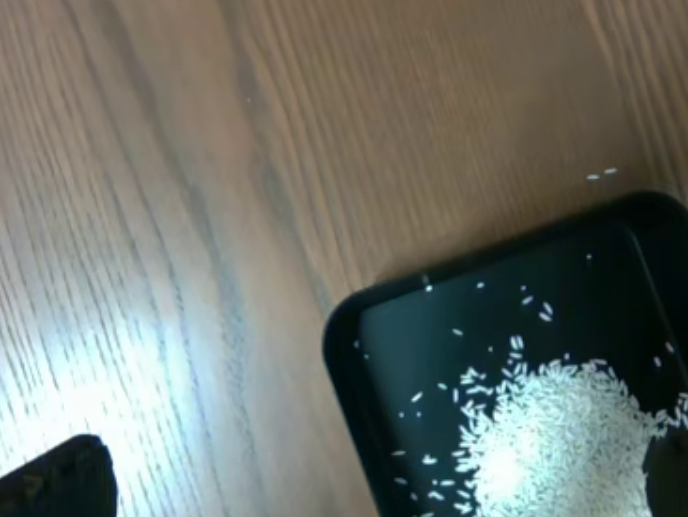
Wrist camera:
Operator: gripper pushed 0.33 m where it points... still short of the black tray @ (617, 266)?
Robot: no
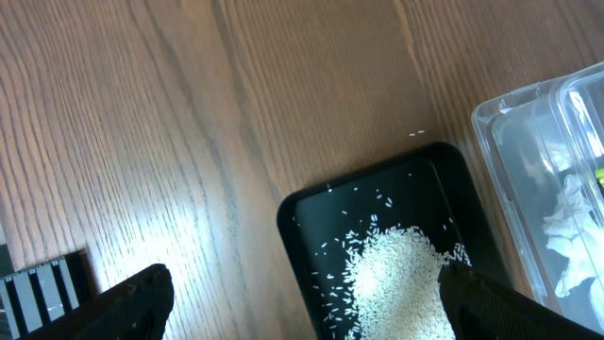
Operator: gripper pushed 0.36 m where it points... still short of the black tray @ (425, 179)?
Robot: no
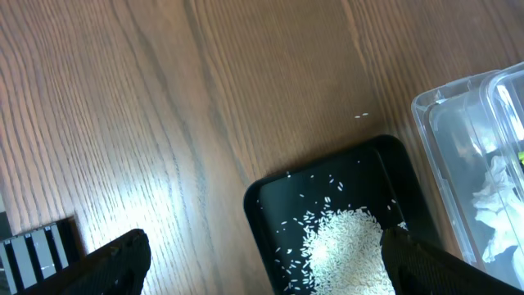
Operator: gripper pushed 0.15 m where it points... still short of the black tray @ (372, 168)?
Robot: yes
